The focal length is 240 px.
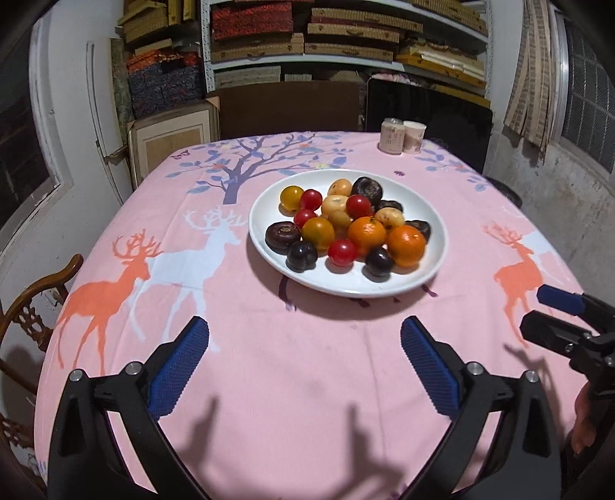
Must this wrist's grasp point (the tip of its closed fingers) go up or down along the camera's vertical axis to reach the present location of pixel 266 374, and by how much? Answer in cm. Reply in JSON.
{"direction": "down", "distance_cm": 6.8}

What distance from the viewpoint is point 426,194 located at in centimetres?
40.4

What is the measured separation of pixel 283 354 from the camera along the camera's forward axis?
0.20 m

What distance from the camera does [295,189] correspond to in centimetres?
32.0

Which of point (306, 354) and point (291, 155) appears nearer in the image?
point (306, 354)

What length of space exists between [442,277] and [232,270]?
25.7cm

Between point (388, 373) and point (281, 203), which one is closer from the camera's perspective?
point (388, 373)

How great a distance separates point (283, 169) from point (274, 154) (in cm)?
10.2

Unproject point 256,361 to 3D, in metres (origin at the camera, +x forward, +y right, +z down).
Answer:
(0.189, -0.042, 0.095)

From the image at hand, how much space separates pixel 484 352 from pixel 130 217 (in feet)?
1.83

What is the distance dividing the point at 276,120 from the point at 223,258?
1223 mm

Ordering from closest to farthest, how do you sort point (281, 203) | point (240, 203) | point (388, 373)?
1. point (388, 373)
2. point (281, 203)
3. point (240, 203)

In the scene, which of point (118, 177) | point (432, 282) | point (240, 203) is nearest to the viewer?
point (432, 282)

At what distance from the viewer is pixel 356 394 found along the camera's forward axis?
0.550ft

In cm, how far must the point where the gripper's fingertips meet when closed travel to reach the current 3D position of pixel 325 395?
9.1

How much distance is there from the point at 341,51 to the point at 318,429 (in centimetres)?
154.1

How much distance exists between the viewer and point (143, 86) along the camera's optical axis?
3.258ft

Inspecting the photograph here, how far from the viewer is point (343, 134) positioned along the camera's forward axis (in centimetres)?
64.8

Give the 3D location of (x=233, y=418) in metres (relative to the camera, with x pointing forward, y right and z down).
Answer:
(0.149, -0.056, 0.131)

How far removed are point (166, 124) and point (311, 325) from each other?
4.861 feet

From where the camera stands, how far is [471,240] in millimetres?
307

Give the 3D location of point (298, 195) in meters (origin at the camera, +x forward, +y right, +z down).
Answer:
(0.318, -0.007, -0.080)

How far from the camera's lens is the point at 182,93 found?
1099 millimetres

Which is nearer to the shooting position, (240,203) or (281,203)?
(281,203)

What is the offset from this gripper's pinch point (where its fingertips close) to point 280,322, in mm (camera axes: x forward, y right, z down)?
(90, -22, 32)

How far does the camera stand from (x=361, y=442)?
5.34 inches

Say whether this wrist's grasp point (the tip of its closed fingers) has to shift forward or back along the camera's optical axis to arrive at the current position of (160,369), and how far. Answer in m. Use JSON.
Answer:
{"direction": "back", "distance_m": 0.065}
